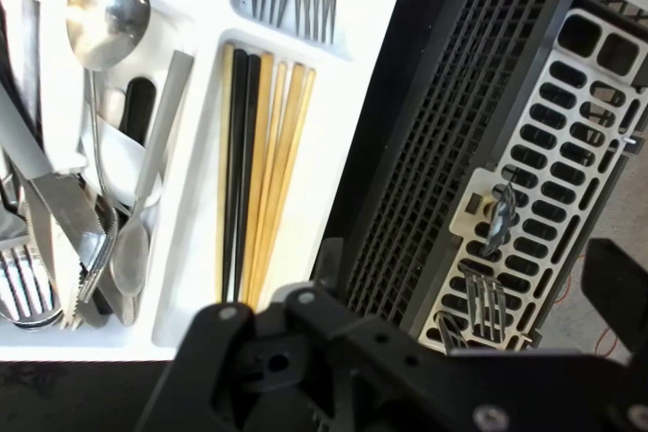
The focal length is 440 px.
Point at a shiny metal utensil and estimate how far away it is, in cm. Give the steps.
Location: (131, 251)
Endpoints: (122, 293), (175, 51)
Apparent size = sqrt((175 - 122)^2 + (293 - 51)^2) = 248 px
Physical size ≈ 15.2 cm
Distance = focal length * physical size / apparent size = 440 * 15.2 / 248 = 27.0 cm
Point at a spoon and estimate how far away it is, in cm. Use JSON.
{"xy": [107, 23], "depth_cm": 22.2}
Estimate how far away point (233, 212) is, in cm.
31.9
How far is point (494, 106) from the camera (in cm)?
26.6
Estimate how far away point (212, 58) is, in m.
0.25
